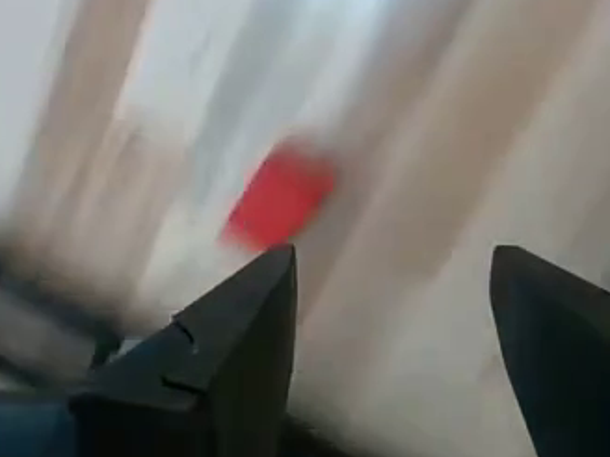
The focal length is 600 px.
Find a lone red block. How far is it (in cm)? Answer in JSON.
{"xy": [281, 194], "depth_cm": 27.6}
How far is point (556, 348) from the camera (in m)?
0.080
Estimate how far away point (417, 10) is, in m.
0.252
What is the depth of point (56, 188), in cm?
31.4
